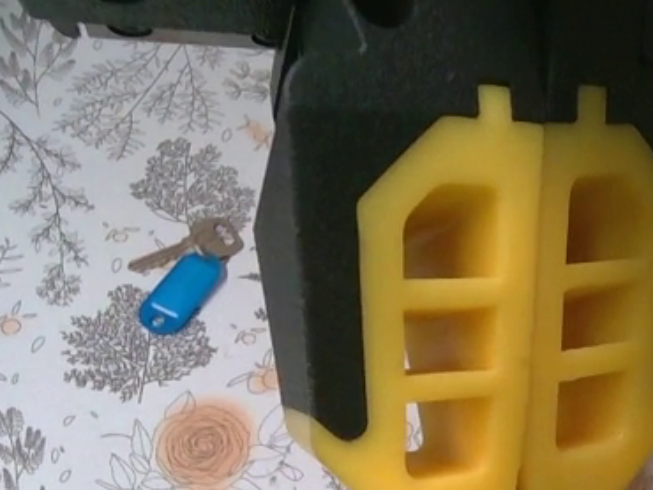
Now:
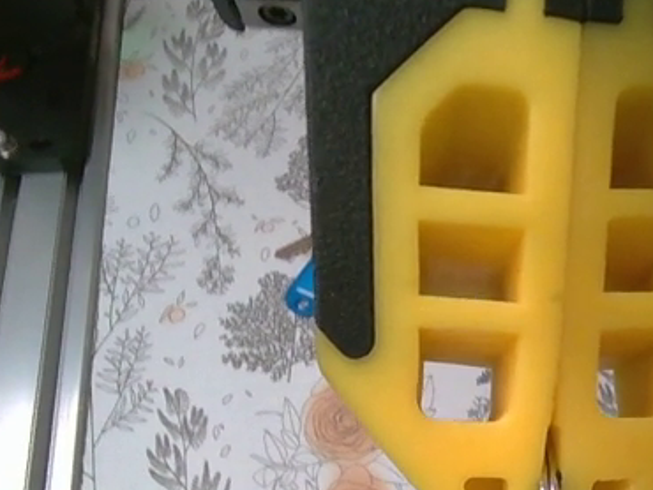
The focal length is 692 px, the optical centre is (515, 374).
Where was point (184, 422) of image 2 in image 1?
[17, 444]
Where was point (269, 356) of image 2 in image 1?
[118, 375]
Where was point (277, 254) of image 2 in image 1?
[131, 266]
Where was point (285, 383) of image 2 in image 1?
[135, 404]
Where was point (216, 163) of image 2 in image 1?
[62, 161]
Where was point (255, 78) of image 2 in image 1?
[109, 72]
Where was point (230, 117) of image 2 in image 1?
[80, 112]
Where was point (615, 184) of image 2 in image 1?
moved
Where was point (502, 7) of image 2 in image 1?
moved
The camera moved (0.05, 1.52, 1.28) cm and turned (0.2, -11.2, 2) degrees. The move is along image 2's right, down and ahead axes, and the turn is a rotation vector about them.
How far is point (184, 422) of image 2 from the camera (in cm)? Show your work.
Same point in image 1: (17, 444)
Lens distortion: too large to triangulate
Depth by eye ≈ 30.6 cm
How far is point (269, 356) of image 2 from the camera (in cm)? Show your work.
Same point in image 1: (118, 375)
Lens distortion: small
Corrected for the turn = (118, 375) rotated by (-0.2, 11.2, -2) degrees = (282, 388)
Disparity in y = 388 - 356 = 32 px
Pixels from centre = 388 - 374 = 14 px
Depth = (focal length * move down - pixels from centre * move ahead) / disparity = (692 * 1.52 - 14 * 1.28) / 32 = (1051.84 - 17.92) / 32 = 1033.92 / 32 = 32.3 cm
